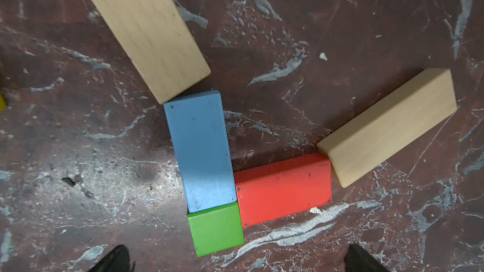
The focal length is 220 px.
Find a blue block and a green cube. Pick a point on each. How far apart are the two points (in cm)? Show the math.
Blue block: at (194, 113), depth ≈ 11.1 cm
Green cube: at (214, 224), depth ≈ 13.0 cm
Difference in the image plane ≈ 6.0 cm
Depth difference = 13.0 - 11.1 = 1.9 cm
Total distance = √(difference in the image plane² + depth difference²) = √(6.0² + 1.9²) = 6.3 cm
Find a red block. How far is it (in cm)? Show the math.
Position in the image: (281, 188)
Edge pixels: (238, 200), (330, 177)
Size in the image = √((330 - 238)² + (200 - 177)²) = 95 px
True size ≈ 6.1 cm
Distance = focal length · true size / size in the image = 220 · 6.1 / 95 = 14.1 cm
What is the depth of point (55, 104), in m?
0.11
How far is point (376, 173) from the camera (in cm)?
16.5
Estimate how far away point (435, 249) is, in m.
0.20
